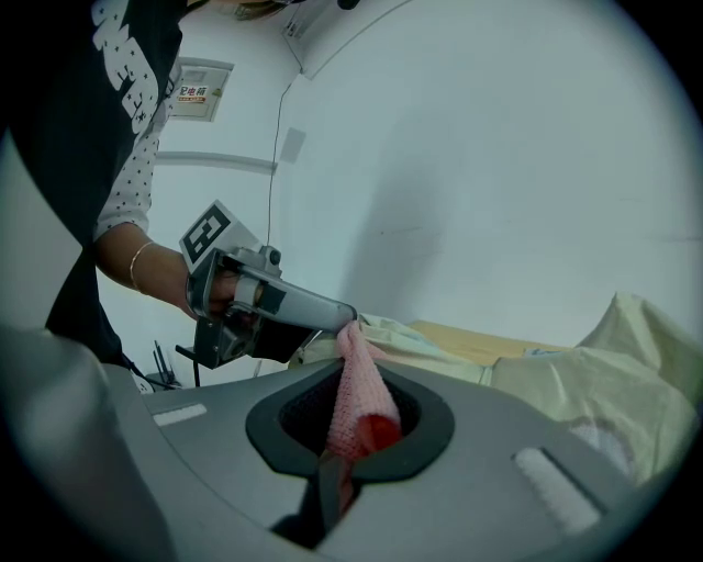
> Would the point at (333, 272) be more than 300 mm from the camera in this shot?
yes
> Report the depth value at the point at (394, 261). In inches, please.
roughly 18.7 in
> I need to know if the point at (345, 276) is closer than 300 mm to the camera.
no
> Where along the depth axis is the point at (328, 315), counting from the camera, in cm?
roughly 13.2 cm
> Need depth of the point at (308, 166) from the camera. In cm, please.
roughly 74.5 cm
